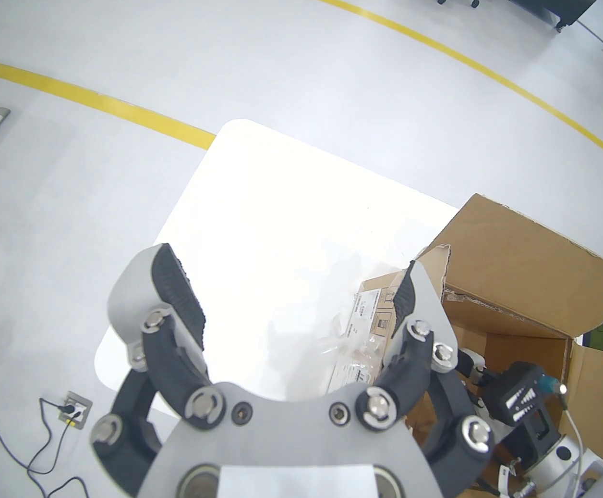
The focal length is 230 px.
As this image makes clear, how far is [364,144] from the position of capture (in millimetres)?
1309

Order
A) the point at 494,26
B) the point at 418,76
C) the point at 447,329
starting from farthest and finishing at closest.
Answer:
the point at 494,26, the point at 418,76, the point at 447,329

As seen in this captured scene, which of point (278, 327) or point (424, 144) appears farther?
point (424, 144)

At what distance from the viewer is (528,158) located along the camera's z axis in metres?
1.491

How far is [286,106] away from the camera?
1.290m

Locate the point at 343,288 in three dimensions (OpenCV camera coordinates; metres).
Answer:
(0.083, 0.078, 0.460)

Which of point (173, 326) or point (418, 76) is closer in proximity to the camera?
point (173, 326)

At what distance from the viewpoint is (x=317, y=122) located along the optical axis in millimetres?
1296

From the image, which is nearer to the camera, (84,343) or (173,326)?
(173,326)

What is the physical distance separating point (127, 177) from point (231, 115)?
2.045 ft

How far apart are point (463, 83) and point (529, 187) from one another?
0.838m

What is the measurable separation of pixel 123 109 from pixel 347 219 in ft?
4.625

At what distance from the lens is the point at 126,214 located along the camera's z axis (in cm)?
102.4

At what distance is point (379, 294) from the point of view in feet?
1.223

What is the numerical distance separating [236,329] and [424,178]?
1335 mm

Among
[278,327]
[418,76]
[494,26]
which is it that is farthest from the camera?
[494,26]

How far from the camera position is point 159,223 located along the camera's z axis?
1.038m

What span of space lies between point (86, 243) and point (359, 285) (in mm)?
1207

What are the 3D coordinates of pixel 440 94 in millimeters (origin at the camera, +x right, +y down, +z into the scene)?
(926, -1020, 1495)

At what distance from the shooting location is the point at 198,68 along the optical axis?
1.265 m

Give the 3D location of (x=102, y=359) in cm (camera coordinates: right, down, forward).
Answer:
(-34.9, 19.3, 36.7)

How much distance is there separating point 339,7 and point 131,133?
166.9cm

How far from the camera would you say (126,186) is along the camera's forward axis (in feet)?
3.456
